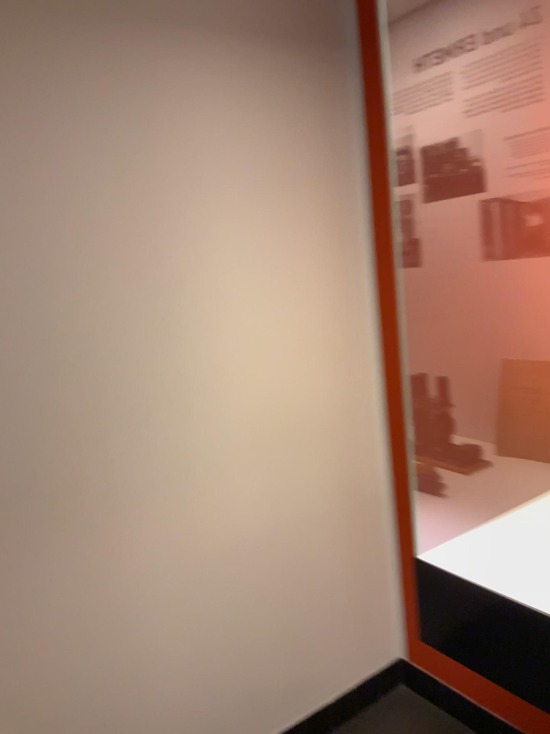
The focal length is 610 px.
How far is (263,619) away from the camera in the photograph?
1695mm

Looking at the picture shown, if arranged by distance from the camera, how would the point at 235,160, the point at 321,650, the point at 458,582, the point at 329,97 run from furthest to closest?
the point at 321,650 > the point at 329,97 > the point at 235,160 > the point at 458,582

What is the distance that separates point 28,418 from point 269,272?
0.70m

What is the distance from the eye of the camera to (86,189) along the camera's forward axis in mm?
1341

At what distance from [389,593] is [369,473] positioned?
0.41 meters

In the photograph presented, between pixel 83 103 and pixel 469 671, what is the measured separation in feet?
4.38

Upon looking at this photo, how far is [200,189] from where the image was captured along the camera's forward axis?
150cm

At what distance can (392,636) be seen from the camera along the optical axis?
6.46ft

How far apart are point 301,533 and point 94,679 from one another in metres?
0.64

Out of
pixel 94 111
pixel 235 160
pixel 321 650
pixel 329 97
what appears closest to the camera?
pixel 94 111

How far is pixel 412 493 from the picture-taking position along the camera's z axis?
1786mm

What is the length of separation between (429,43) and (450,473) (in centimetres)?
112

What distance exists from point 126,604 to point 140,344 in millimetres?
620

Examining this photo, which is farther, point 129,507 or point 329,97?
point 329,97

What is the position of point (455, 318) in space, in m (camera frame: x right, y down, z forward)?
(0.48, -0.11, 1.61)

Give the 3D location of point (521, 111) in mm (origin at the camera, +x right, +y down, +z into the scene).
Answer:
(549, -547, 1362)

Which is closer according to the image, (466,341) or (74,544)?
(74,544)

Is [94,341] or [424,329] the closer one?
[94,341]

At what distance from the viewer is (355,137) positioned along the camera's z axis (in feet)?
5.80

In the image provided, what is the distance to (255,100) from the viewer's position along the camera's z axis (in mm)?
1572

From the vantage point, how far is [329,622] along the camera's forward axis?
1.83 m

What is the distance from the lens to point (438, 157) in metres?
1.56

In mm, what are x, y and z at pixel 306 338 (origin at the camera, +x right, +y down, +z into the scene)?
(92, -58, 1720)
